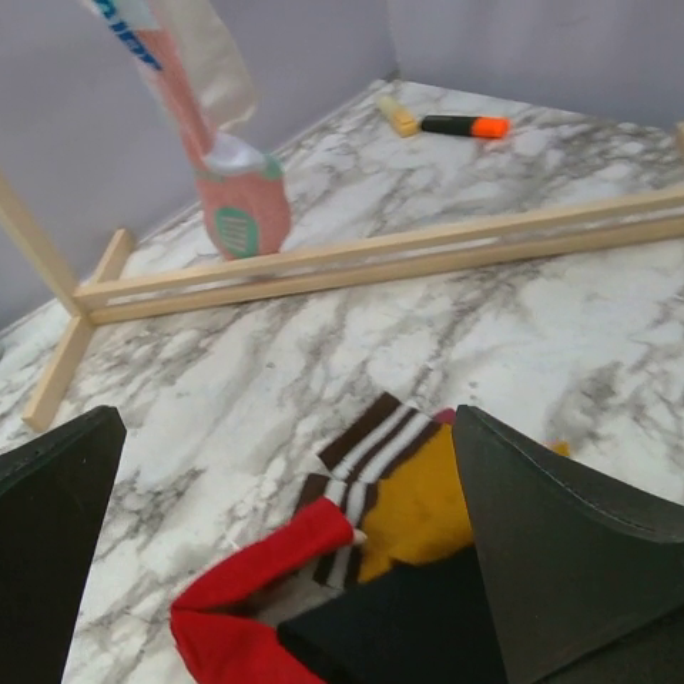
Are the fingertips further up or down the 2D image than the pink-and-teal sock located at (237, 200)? down
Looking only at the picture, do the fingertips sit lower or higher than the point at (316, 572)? higher
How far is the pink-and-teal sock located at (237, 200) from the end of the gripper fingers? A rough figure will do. 309mm
